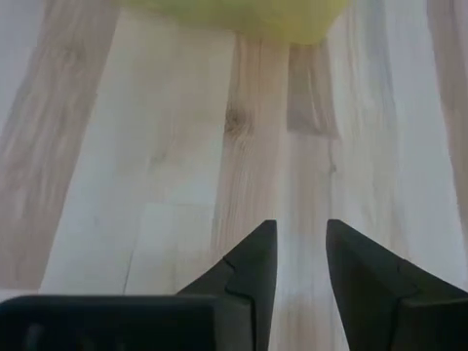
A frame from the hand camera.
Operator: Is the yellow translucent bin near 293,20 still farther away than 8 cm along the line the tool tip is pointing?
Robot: Yes
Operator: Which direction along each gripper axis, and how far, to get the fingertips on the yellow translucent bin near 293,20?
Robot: 0.5 cm right / 8.3 cm up / 17.5 cm forward
